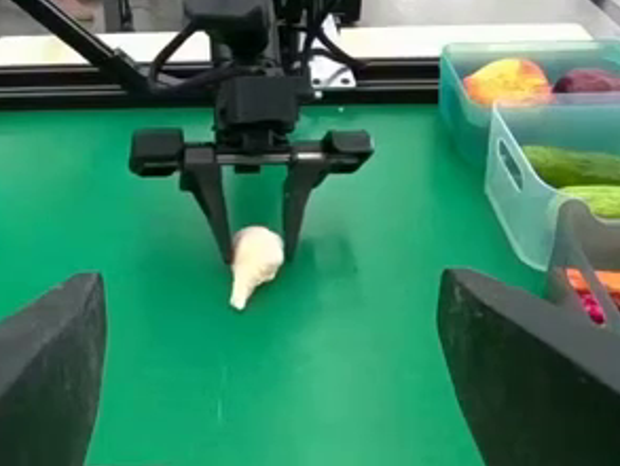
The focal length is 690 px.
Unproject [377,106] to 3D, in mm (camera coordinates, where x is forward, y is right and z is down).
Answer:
(756, 71, -137)

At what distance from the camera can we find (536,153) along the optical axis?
0.613 meters

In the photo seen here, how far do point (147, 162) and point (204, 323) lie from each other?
12.7cm

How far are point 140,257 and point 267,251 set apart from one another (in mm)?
114

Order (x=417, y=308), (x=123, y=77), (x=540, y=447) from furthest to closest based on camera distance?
1. (x=123, y=77)
2. (x=417, y=308)
3. (x=540, y=447)

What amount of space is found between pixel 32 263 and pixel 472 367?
0.507 meters

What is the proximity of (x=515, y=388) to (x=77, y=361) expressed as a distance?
0.179ft

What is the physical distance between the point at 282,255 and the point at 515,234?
0.633 feet

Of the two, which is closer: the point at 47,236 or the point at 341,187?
the point at 47,236

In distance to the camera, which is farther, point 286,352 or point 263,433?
point 286,352

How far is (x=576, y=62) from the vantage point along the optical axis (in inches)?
28.02

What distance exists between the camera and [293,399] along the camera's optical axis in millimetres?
462

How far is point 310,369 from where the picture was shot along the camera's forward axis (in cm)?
48.3

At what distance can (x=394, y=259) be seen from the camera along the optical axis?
22.62 inches

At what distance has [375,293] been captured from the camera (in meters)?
0.543

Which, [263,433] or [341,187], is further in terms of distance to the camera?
[341,187]

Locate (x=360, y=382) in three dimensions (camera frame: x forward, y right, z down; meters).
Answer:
(0.478, 0.032, 0.099)

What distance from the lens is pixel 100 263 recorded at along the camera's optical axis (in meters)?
0.546

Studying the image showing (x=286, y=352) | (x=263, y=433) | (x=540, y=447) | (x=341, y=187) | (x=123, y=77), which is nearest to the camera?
(x=540, y=447)

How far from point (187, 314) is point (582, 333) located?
0.446m

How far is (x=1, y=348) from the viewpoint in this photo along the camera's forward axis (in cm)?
7.3

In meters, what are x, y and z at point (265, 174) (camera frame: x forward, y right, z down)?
(0.652, -0.044, -0.056)

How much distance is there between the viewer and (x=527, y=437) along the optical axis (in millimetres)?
88
